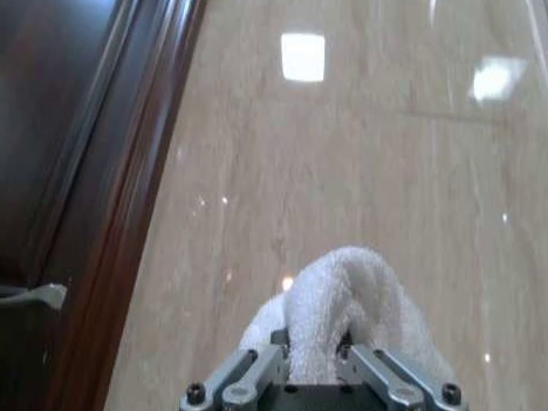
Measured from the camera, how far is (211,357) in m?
0.37

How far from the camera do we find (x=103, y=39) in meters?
0.72

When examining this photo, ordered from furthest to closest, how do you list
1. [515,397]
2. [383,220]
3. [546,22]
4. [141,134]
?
[546,22]
[141,134]
[383,220]
[515,397]

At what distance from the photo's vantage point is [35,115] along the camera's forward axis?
0.65m

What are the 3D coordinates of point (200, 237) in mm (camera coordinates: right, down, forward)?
(-81, 26, 424)

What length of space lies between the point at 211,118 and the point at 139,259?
164 millimetres

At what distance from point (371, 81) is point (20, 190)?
53.2cm

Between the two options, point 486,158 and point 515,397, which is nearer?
point 515,397

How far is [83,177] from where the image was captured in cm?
59.1

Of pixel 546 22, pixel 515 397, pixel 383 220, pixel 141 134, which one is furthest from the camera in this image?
pixel 546 22

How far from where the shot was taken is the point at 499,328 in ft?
1.17

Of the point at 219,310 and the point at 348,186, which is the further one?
the point at 348,186

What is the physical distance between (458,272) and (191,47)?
0.40 meters

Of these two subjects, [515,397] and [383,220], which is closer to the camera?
[515,397]

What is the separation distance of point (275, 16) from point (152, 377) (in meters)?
0.41

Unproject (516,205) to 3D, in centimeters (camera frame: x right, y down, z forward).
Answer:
(27.3, 0.0, 41.2)

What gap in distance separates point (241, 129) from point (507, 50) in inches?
14.80

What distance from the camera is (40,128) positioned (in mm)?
639

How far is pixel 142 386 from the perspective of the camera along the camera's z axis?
362mm

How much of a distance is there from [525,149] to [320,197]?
0.831ft

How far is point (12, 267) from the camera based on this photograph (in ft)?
1.76

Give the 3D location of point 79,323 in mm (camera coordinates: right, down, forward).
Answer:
(-188, 86, 373)

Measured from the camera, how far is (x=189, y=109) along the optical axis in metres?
0.51
